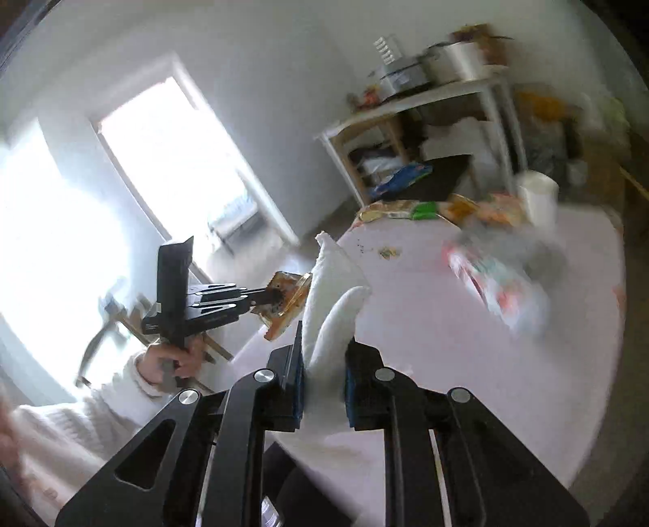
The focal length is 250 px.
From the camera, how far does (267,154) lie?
2023mm

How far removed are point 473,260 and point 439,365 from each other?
0.477 feet

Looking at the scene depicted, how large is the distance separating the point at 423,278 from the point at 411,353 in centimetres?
14.5

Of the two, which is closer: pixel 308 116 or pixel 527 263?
pixel 527 263

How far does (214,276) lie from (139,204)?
1.06m

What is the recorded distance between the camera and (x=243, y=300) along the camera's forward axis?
0.956 ft

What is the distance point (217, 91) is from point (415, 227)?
209.4 cm

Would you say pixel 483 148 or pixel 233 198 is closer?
pixel 483 148

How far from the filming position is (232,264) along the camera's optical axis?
7.976 ft

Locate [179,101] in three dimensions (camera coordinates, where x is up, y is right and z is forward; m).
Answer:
(1.462, -1.256, 1.570)

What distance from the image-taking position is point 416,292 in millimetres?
388

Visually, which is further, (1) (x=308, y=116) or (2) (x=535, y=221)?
(1) (x=308, y=116)

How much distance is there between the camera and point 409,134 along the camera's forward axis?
61.07 inches

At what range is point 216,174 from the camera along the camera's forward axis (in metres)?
2.01

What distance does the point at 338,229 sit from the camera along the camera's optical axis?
1952 mm

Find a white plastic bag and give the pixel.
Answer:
[331,300]

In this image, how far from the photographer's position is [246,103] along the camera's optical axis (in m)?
1.78

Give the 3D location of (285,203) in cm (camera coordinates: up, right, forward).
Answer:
(58.7, -33.6, 222.4)
